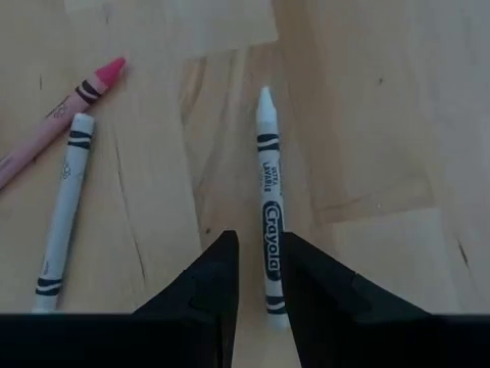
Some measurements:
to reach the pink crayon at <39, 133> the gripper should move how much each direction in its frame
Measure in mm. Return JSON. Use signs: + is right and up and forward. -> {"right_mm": -92, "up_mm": 27, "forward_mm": 44}
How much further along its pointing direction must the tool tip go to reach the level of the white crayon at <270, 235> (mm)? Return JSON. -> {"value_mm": 16}
